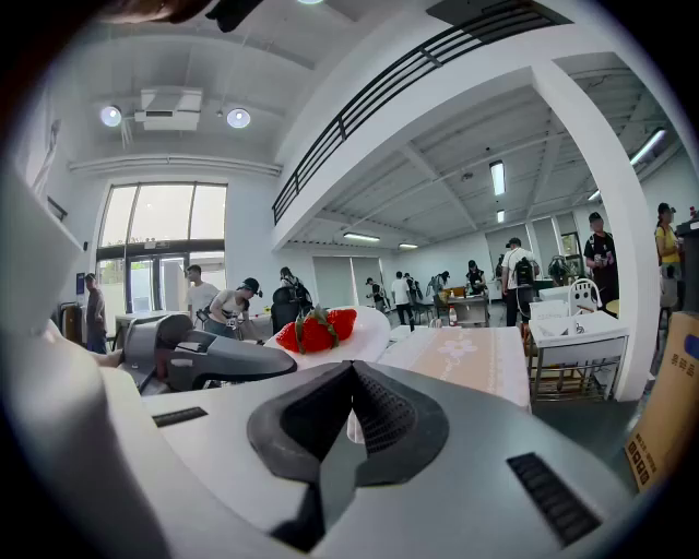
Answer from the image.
the spot at (471, 299) depth beyond the spot at (496, 363): 2.36 m.
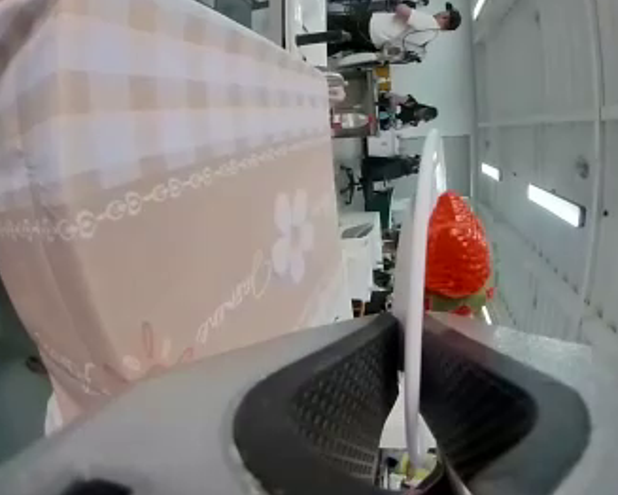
the spot at (543, 44) depth beyond the spot at (242, 235): 1.58 m.
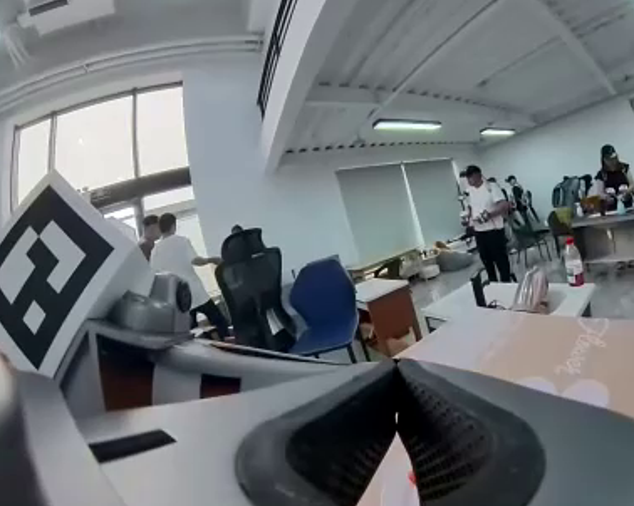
the spot at (227, 54) depth beyond the spot at (376, 124): 1.15 m.
